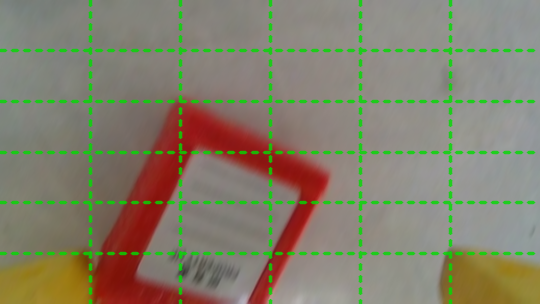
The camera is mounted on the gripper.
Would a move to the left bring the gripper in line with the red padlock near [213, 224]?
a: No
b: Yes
b: Yes
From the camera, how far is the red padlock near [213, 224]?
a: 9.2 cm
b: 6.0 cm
a: 9.2 cm
